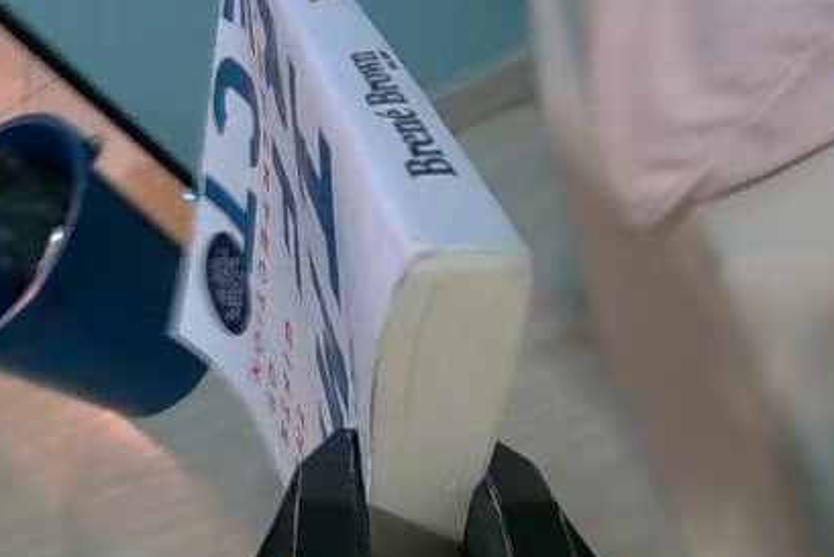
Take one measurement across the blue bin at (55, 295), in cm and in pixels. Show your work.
Actual size ≈ 26.7 cm
Endpoints: (32, 381), (95, 151)
Size in the image = √((95 − 32)² + (381 − 151)²) = 238 px
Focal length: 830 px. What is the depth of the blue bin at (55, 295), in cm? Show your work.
Depth = focal length × actual size ÷ size in the image = 830 × 26.7 ÷ 238 = 93.1 cm
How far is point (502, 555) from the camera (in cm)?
7.8
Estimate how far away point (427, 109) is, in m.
0.10
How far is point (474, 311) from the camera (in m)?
0.07
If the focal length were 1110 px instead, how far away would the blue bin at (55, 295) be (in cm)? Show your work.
Depth = focal length × actual size ÷ size in the image = 1110 × 26.7 ÷ 238 = 124.5 cm
